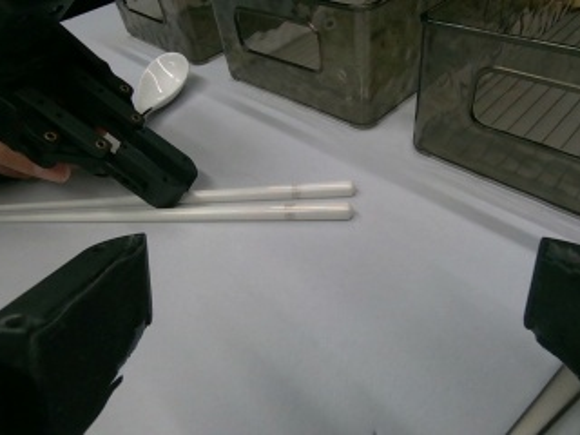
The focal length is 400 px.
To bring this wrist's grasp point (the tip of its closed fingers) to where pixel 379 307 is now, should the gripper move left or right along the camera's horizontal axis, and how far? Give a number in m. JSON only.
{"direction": "right", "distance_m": 0.028}

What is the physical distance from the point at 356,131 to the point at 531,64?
0.371ft

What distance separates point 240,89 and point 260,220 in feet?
0.492

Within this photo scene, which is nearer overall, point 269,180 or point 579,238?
point 579,238

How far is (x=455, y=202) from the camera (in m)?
0.202

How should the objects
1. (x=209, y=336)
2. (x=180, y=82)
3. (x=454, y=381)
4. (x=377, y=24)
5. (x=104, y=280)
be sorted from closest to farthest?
(x=104, y=280)
(x=454, y=381)
(x=209, y=336)
(x=377, y=24)
(x=180, y=82)

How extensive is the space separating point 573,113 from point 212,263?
234 mm

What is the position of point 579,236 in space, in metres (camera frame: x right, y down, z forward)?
(0.132, 0.009, 0.176)

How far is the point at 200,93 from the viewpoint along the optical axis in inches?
12.85

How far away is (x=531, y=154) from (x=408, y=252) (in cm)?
7.4

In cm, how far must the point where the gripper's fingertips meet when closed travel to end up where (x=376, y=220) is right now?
9.6

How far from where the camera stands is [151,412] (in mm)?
152

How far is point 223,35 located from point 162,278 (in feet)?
0.667

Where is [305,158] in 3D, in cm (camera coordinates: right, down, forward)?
(1.0, -3.7, 24.6)

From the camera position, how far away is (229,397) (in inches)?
5.96

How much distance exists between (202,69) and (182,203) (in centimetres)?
17.6

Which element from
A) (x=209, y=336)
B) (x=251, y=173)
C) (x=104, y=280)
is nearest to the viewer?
(x=104, y=280)

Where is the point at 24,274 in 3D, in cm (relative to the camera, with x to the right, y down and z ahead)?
(-14.3, 3.1, 21.4)

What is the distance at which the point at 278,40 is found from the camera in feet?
0.885

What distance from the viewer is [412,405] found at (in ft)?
0.457

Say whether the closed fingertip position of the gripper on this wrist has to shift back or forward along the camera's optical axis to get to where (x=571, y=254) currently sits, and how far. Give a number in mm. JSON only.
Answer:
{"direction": "back", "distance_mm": 41}

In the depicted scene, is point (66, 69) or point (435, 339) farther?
point (66, 69)

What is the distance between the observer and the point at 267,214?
215 millimetres

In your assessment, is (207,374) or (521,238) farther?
(521,238)

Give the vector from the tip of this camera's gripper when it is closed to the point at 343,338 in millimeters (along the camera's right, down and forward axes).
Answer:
(11, 43, 49)

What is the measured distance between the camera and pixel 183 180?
0.738 ft

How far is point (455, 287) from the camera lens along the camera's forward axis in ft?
0.554
